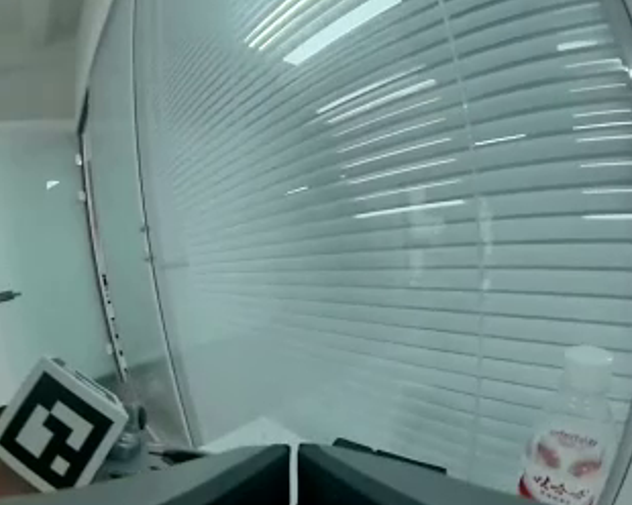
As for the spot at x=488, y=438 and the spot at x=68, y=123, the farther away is the spot at x=68, y=123.
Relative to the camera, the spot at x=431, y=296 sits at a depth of 308 mm.
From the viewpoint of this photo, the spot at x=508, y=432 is 255 mm away.
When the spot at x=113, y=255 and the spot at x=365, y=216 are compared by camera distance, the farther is the spot at x=113, y=255.
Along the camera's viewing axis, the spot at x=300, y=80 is 391 mm out.
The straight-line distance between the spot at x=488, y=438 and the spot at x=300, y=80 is 487 mm.
